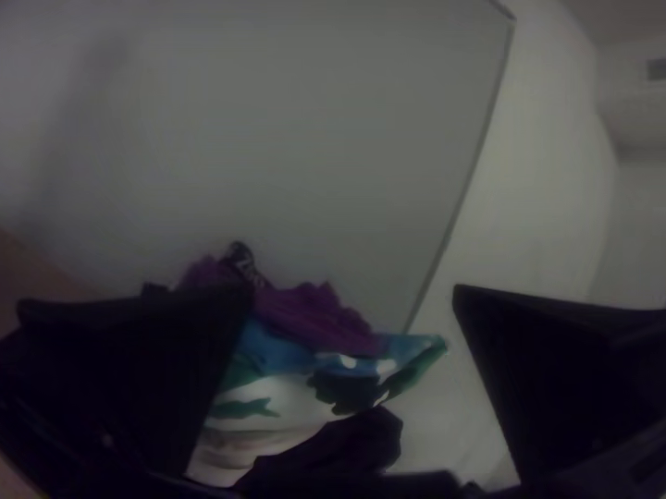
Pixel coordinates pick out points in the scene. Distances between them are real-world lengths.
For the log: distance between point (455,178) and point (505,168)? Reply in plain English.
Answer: Going straight from point (455,178) to point (505,168) covers 0.202 meters.
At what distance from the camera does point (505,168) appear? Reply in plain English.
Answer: Looking through the camera, point (505,168) is about 0.849 meters away.
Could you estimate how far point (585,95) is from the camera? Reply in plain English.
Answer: The scene depth at point (585,95) is 0.926 meters.
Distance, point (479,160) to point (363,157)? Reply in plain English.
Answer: Point (363,157) lies at a distance from point (479,160) of about 0.362 meters.
